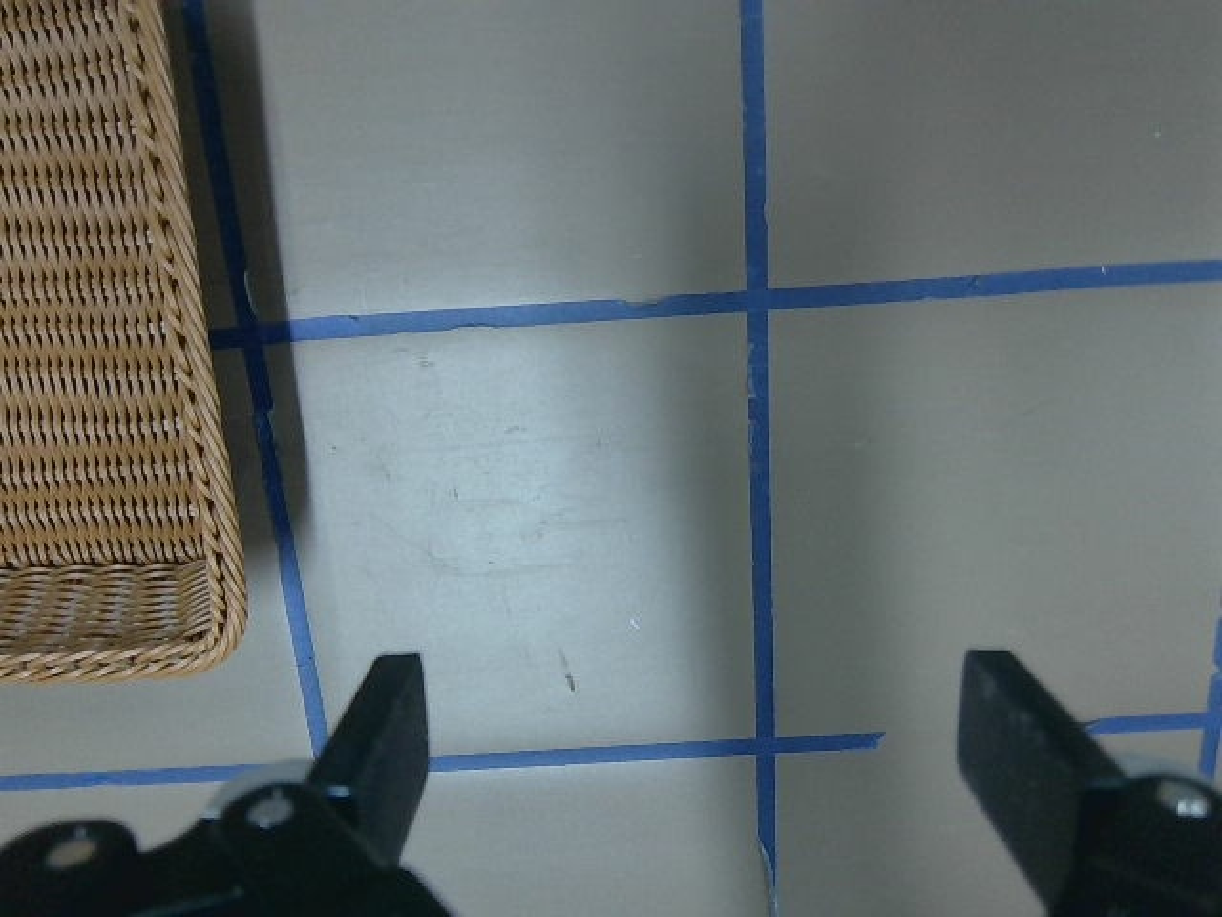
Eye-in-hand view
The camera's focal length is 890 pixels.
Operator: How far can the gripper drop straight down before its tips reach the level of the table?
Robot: About 11 inches.
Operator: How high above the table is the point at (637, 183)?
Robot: About 0 inches.
